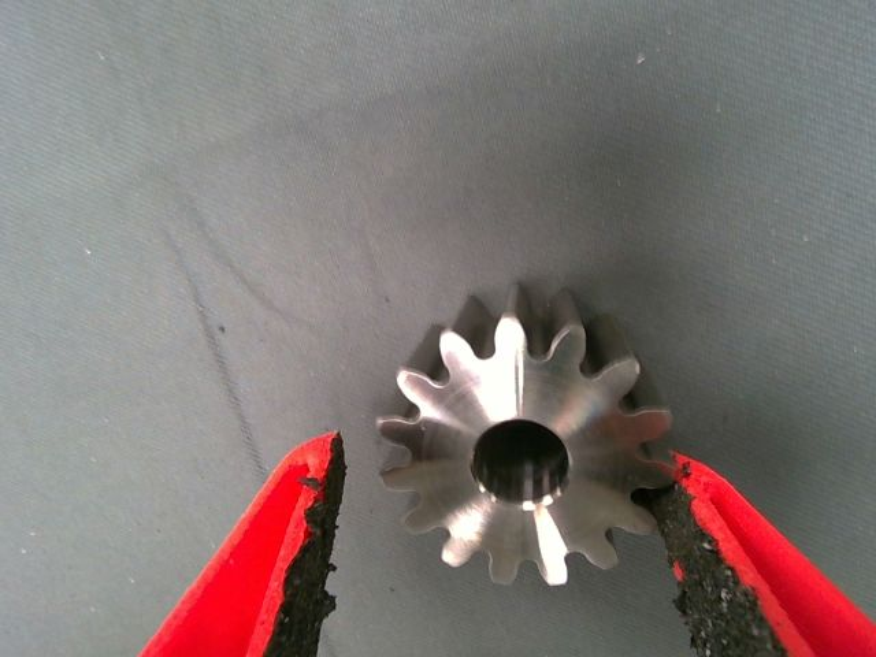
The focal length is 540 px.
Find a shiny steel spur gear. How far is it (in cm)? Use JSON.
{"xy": [497, 475], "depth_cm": 8.8}
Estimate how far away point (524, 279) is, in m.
0.111
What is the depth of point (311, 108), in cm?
10.6
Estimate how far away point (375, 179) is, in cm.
10.8
